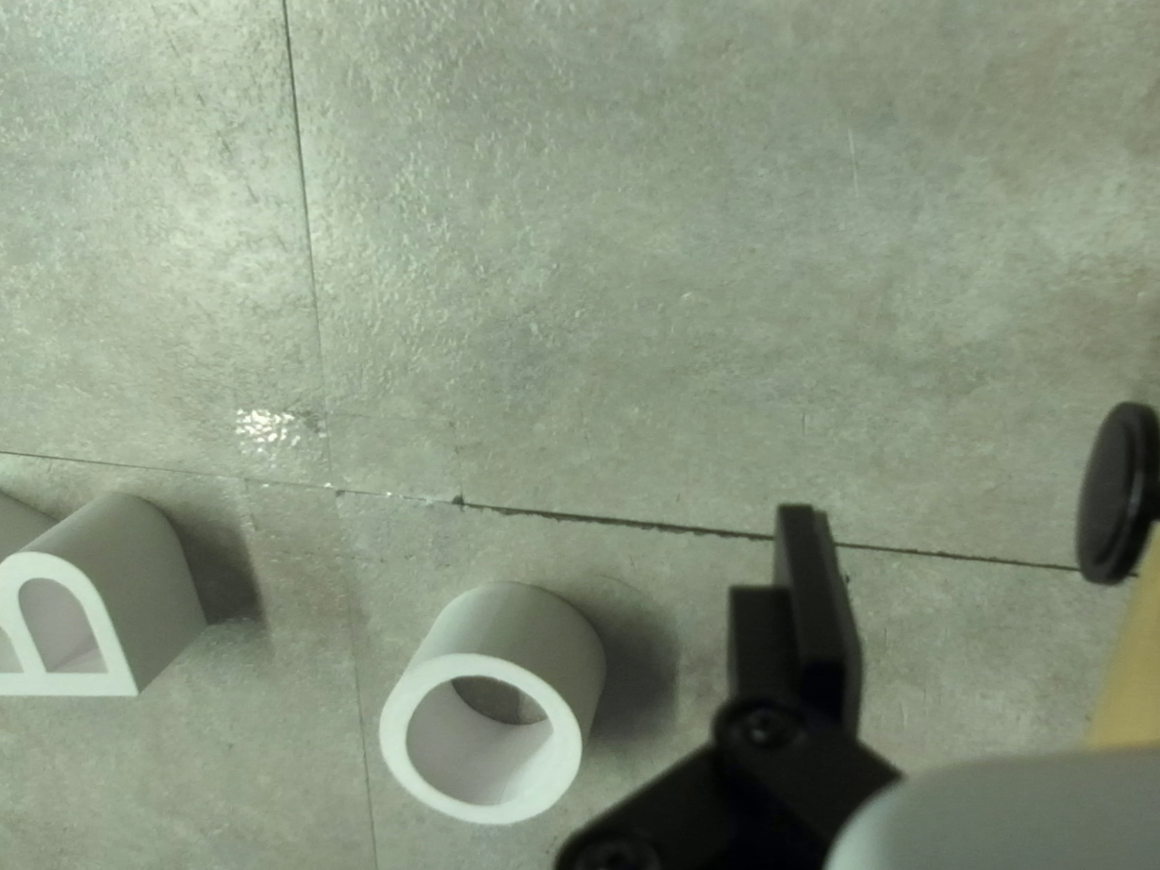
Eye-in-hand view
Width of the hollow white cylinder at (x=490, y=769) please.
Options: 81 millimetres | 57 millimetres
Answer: 57 millimetres
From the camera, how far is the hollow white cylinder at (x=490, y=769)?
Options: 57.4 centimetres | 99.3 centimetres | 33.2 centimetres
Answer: 33.2 centimetres
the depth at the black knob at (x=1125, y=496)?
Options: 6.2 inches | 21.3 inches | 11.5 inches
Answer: 6.2 inches
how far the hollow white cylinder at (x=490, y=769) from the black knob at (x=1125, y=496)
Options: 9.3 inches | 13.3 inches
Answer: 9.3 inches
